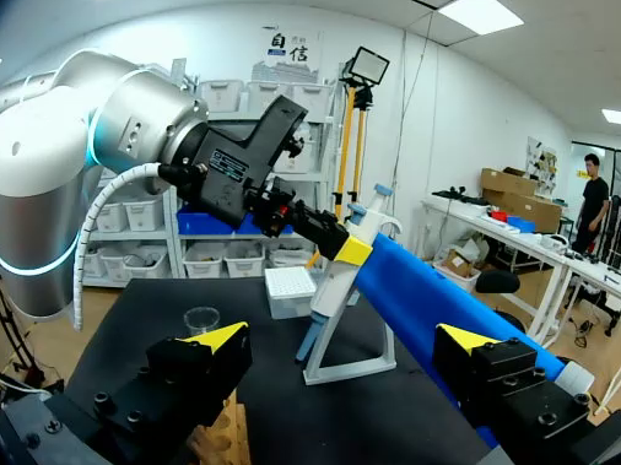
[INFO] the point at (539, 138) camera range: 2796 mm
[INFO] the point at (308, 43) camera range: 1945 mm
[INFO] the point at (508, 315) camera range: 1096 mm
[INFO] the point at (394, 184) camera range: 2493 mm
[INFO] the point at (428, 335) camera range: 173 mm
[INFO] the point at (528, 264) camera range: 2326 mm
